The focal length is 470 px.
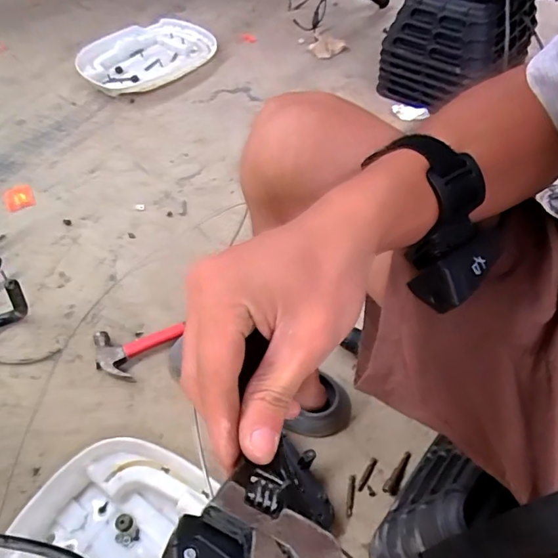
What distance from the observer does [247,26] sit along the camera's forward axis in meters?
1.40

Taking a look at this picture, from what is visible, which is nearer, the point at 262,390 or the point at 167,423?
the point at 262,390

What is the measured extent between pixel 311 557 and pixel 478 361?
193 mm

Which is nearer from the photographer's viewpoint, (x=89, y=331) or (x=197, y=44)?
(x=89, y=331)

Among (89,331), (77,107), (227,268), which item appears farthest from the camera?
(77,107)

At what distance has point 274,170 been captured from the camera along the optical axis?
34.4 cm

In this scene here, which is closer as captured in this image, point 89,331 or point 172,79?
point 89,331

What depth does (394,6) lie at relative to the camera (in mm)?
1478

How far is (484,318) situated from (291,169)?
0.551 feet

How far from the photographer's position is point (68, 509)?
0.61m

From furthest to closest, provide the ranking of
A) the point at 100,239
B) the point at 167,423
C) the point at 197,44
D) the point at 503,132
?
the point at 197,44
the point at 100,239
the point at 167,423
the point at 503,132

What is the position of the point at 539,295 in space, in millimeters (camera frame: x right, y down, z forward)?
(175, 11, 313)

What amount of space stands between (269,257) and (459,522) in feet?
1.12

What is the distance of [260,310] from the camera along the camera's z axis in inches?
7.96

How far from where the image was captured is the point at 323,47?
4.201ft

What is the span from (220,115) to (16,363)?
2.380ft

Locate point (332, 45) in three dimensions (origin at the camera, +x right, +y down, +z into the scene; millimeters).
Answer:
(147, -641, 1282)

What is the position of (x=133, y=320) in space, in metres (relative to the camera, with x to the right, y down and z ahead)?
(-0.247, 0.071, 0.792)

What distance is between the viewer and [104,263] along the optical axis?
869 mm

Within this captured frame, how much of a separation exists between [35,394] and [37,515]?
0.616 ft

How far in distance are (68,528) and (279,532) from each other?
1.782 ft

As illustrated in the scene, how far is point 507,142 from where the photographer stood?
285 millimetres

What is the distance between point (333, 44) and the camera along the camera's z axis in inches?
50.52
